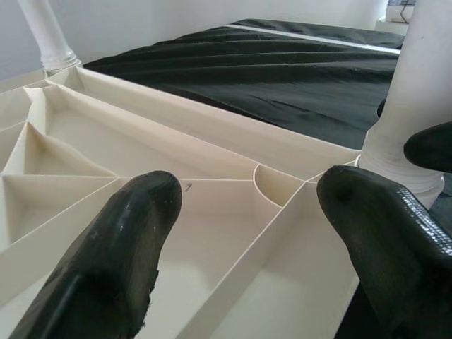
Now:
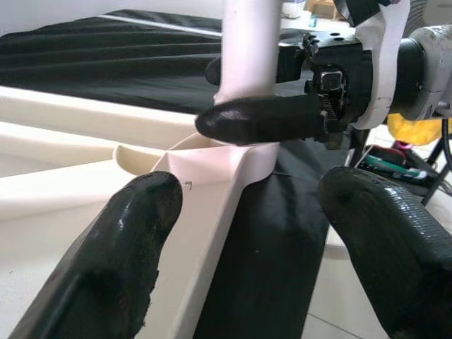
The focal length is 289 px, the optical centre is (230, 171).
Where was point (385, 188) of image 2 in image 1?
on the gripper
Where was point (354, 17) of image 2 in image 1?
out of view
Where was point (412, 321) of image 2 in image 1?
on the gripper
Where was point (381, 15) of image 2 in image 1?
out of view
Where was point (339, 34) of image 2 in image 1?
out of view
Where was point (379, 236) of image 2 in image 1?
on the gripper
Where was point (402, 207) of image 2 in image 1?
on the gripper
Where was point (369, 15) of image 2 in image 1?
out of view
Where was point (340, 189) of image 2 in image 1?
on the gripper
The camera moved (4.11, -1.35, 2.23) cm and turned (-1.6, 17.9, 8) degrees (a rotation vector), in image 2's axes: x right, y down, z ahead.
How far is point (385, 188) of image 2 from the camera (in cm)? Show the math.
Same point in image 1: it moves with the camera, so can't triangulate
Estimated depth ≈ 7.2 cm
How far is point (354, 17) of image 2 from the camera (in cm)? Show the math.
Same point in image 1: out of view, so can't triangulate
Estimated depth ≈ 15.2 cm
